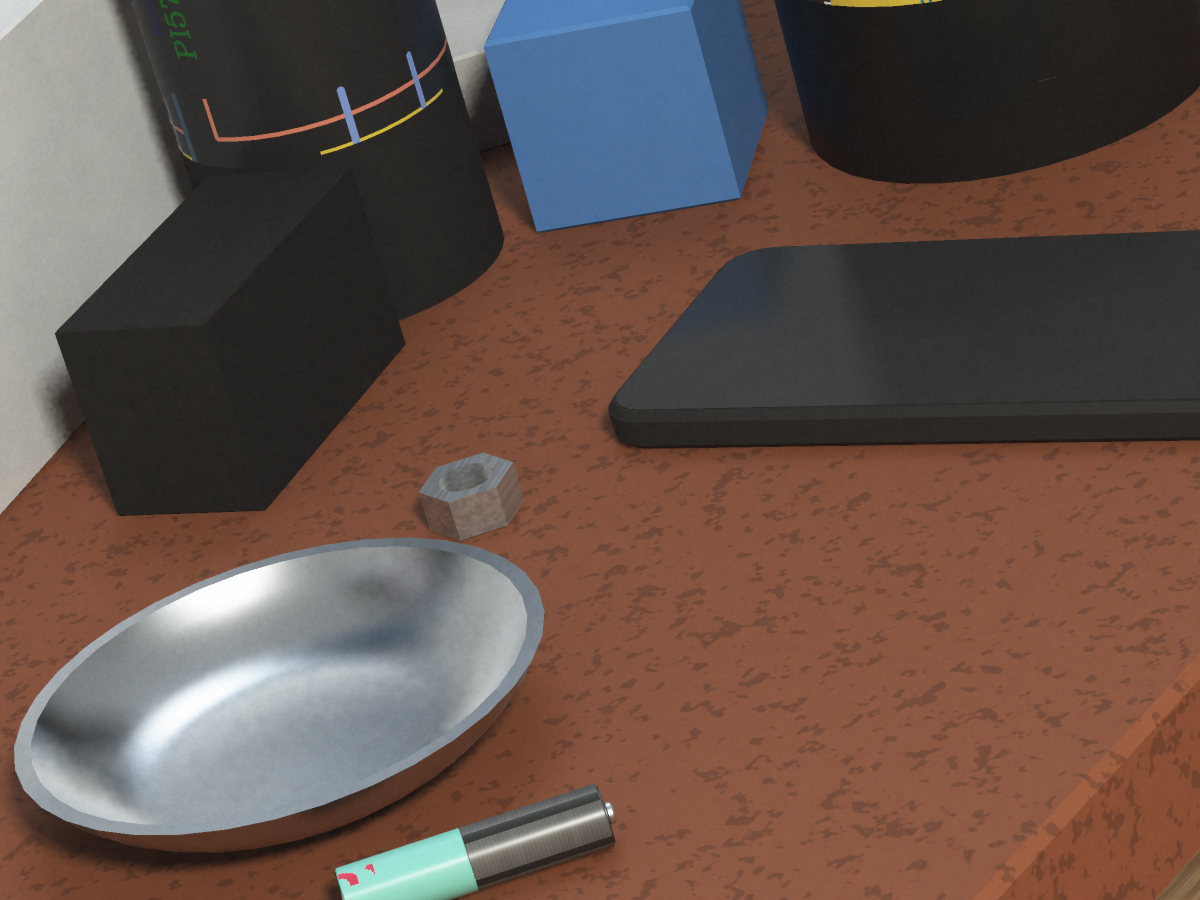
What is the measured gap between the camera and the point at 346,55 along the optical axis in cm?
88.5

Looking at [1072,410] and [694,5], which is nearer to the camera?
[1072,410]

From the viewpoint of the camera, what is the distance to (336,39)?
88.3cm

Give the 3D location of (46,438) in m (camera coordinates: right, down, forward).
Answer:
(-0.112, -0.002, 0.890)

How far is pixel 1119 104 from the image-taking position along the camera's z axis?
2.933ft

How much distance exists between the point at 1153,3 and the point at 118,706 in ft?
0.885

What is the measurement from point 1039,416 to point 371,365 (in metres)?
0.160

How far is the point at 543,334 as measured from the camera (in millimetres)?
885

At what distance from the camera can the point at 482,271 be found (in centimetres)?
91.9

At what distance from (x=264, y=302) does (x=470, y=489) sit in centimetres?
6.5

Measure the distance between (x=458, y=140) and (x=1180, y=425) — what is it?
0.659ft

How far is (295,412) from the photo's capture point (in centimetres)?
85.6

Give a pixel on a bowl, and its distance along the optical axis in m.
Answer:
(282, 695), 0.768 m

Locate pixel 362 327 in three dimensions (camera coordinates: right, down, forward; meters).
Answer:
(-0.048, -0.025, 0.881)

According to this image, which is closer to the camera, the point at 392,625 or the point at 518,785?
the point at 518,785

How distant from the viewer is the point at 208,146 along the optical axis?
2.951 feet

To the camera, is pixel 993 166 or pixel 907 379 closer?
pixel 907 379

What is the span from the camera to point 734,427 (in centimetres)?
81.3
